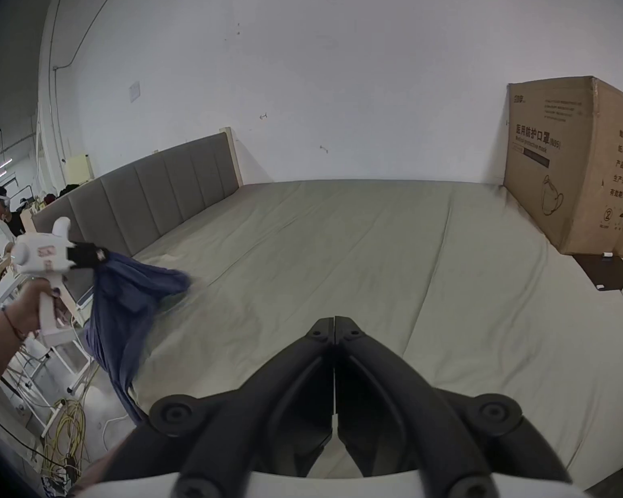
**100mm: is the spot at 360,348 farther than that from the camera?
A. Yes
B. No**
B

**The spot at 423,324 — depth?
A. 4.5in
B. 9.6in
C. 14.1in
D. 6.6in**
C

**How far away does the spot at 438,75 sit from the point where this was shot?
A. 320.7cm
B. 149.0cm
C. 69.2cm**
C

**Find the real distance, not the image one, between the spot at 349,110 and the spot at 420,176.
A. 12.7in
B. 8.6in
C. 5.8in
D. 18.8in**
D

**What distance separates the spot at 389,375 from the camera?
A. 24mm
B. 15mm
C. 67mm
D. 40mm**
C

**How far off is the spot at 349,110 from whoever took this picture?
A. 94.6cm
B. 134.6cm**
A

